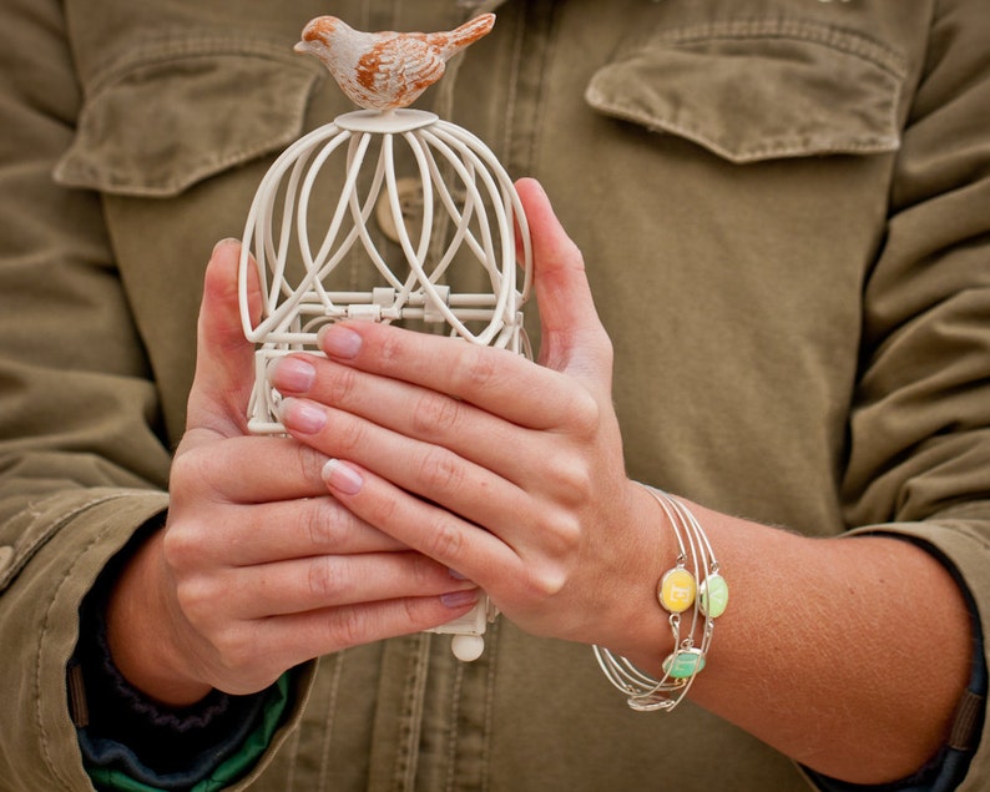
Q1. How wide is the white miniature birdcage, for grasping purposes? Measure in centimetres. A rough figure will do.
A1. 11 cm

Q2. How far is it from the bird figurine at (x=385, y=59) over to the white miniature birdcage at (x=414, y=266)? Measure in centimetres. A rough figure will do.
A2. 7 cm

Q3. How far is the bangle bracelet at (x=678, y=601) from where the picture was taken? Measure in centimetres. A rough figure will do.
A3. 57 cm

Q4. How far does the white miniature birdcage lie from the point of view of this shot? Measure in centimetres. A rough figure will do.
A4. 54 cm

Q5. What is the maximum extent of the bird figurine? Measure in centimetres. A rough figure will do.
A5. 7 cm

Q6. How long is the bangle bracelet at (x=678, y=601) physically? Measure in centimetres. A rough figure will do.
A6. 7 cm

Q7. Tell me the distance between the camera and the bird figurine. Measure in centimetres. A rough figure will do.
A7. 54 cm

Q8. Work out how long the white miniature birdcage is. Measure in centimetres. A rough figure will do.
A8. 21 cm

